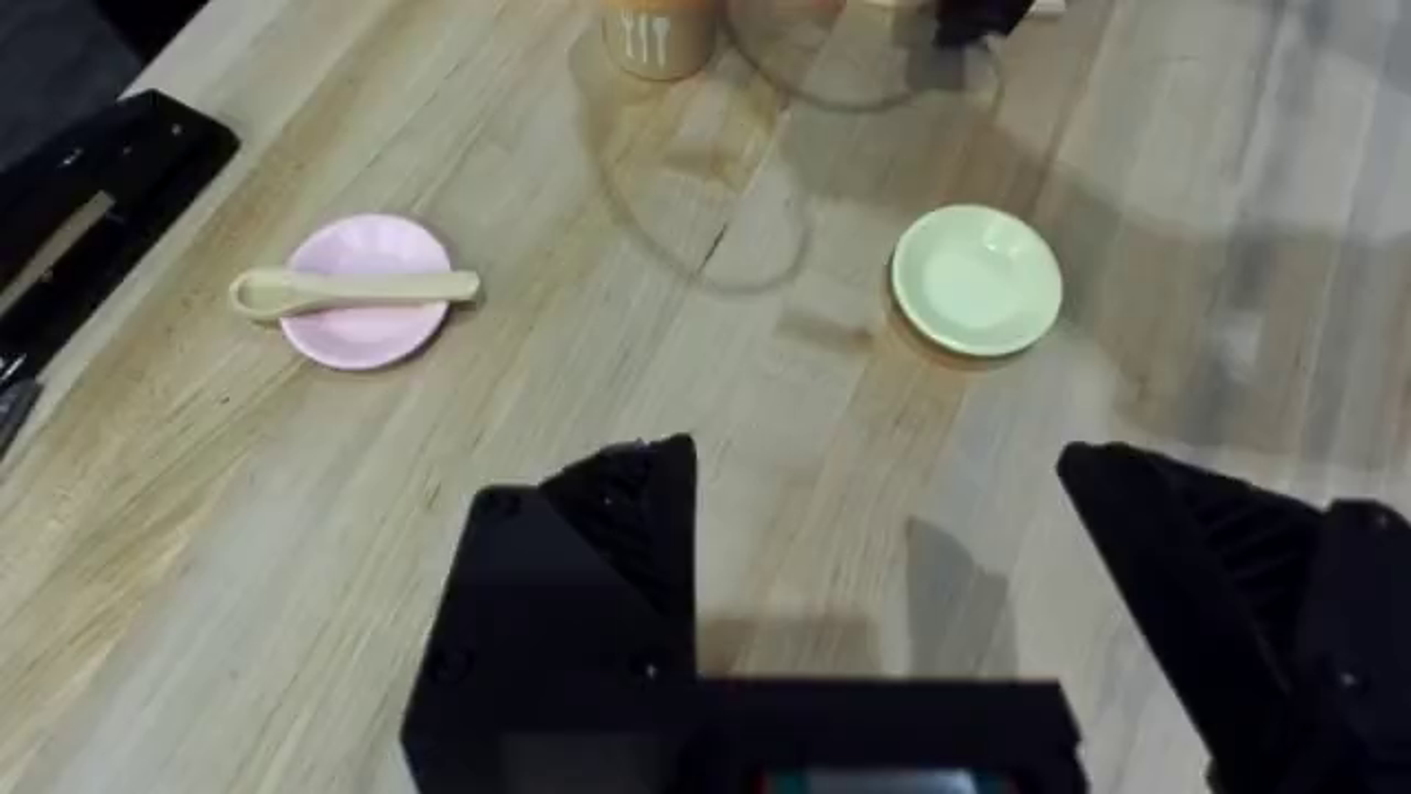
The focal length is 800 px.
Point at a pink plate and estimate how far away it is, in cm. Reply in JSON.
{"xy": [369, 243], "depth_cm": 38.1}
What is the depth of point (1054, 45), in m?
0.443
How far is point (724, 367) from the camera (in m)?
0.370
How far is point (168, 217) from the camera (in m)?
0.389
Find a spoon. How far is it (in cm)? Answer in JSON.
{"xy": [272, 294], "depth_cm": 36.2}
